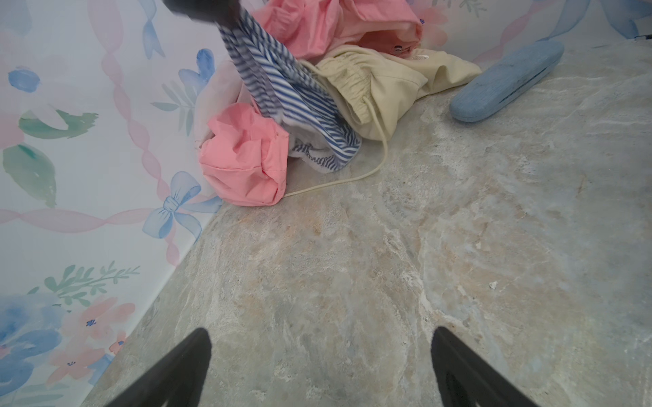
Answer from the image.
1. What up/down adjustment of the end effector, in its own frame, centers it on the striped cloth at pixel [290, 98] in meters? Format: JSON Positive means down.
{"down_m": -0.073}
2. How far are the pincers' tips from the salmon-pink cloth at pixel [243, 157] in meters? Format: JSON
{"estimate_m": 0.355}
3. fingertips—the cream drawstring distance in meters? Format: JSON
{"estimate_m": 0.345}
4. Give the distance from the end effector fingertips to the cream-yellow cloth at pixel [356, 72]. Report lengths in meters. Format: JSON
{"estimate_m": 0.371}
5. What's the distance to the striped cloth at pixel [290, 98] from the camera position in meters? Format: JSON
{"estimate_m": 0.316}
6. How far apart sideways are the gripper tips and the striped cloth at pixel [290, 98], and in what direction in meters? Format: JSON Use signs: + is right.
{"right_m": -0.038}
